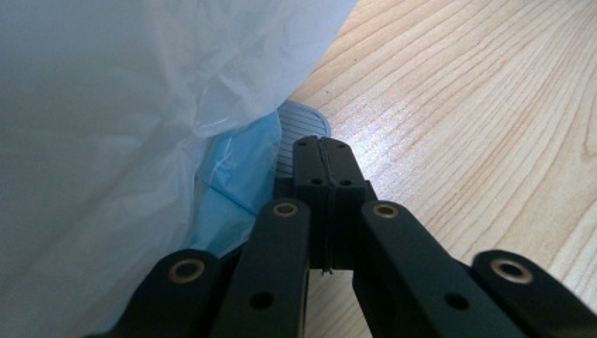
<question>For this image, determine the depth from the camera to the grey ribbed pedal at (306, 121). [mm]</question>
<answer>The camera is 139 mm from the grey ribbed pedal at (306, 121).</answer>
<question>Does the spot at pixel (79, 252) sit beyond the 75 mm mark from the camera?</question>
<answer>yep</answer>
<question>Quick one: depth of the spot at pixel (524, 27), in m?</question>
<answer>Around 0.189 m.</answer>
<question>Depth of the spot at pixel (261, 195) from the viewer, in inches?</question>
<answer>It's 4.1 in away.</answer>
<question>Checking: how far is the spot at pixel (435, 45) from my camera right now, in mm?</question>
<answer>It's roughly 177 mm from the lens.</answer>
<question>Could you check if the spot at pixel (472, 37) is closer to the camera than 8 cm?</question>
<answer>nope</answer>
